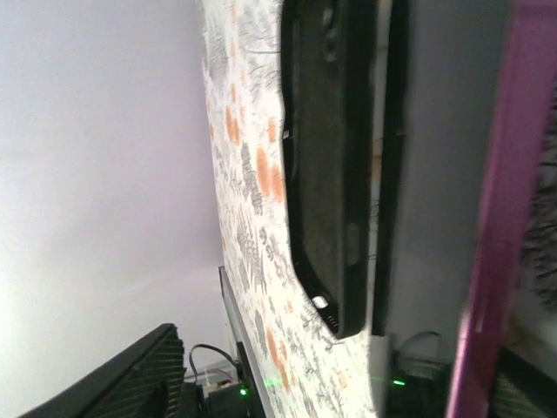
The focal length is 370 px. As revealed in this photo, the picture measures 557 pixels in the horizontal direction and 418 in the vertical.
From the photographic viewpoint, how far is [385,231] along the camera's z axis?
0.134 metres

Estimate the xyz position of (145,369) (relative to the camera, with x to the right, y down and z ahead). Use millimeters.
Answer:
(-27, 33, 78)

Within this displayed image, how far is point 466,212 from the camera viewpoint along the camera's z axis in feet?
0.302

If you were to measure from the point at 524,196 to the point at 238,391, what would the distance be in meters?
0.580

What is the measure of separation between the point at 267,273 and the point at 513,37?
316mm

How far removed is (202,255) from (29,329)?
0.351 metres

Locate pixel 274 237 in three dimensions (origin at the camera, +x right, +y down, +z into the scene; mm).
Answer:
(-3, 23, 308)

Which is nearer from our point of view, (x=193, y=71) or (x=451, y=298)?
(x=451, y=298)

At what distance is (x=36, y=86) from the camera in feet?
1.956

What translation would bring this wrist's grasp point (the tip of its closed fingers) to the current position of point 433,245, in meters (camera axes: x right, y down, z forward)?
(0.036, -0.024, 0.014)

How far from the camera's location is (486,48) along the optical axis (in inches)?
3.12

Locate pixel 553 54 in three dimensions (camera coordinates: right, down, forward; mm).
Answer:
(48, -27, 61)

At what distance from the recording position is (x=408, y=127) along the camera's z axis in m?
0.113

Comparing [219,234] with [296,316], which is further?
[219,234]

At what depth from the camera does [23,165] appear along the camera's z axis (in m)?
0.636

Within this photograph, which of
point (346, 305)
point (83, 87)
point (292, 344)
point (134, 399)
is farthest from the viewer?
point (83, 87)

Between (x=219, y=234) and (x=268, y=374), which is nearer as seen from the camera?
(x=268, y=374)

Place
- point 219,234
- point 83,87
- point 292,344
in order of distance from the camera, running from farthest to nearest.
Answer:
point 219,234 > point 83,87 > point 292,344

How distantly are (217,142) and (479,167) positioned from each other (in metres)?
0.512

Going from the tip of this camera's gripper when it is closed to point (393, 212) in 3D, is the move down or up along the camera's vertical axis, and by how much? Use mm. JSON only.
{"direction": "up", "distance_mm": 33}

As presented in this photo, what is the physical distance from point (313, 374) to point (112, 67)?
0.567 m

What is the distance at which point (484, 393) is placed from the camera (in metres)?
0.073

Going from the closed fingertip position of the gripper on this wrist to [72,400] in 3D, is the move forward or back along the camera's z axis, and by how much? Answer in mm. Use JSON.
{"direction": "back", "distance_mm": 32}

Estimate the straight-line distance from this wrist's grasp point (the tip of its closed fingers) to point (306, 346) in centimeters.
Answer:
18.2

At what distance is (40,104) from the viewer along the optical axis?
0.608 metres

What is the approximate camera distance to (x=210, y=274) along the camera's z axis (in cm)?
82.4
